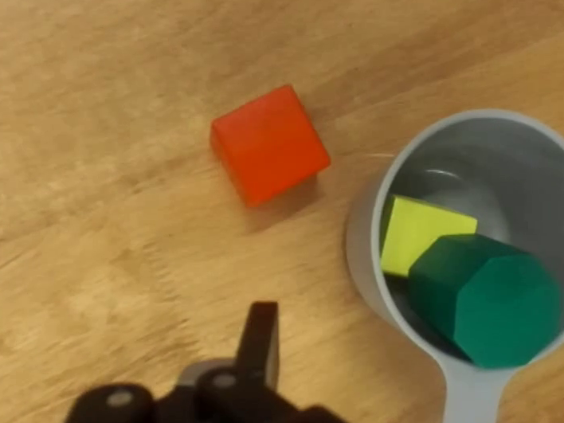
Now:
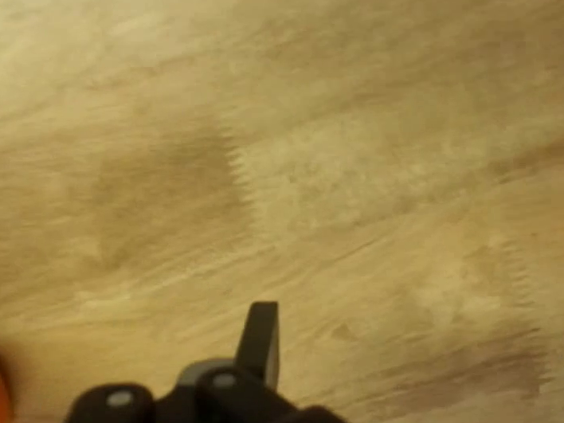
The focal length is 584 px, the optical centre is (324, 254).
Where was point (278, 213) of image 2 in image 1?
out of view
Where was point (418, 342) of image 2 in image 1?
[77, 346]
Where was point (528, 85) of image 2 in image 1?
[145, 110]
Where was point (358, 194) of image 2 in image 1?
[0, 213]
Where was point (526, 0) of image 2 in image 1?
[132, 42]
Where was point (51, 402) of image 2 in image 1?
out of view
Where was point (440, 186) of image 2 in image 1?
[78, 199]
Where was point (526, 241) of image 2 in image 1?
[164, 242]
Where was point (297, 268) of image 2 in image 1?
out of view
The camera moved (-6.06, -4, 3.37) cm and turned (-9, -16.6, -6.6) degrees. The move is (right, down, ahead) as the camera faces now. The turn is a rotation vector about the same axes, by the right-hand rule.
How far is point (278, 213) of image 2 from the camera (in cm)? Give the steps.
Same point in image 1: out of view, so can't triangulate
Depth by eye ≈ 20.2 cm
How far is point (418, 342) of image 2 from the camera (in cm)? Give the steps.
Same point in image 1: (77, 346)
Lens distortion: small
With the camera's turn undone = (77, 346) rotated by (9, 16.6, 6.6) degrees = (258, 233)
Shift in x = 258 - 418 = -160 px
Pixels from centre = 258 - 324 = -66 px
Depth = (focal length · move right - pixels from centre · move ahead) / shift = (584 · (-6.06) - (-66) · 3.37) / (-160) = (-3539.04 - (-222.42)) / (-160) = -3316.62 / (-160) = 20.7 cm
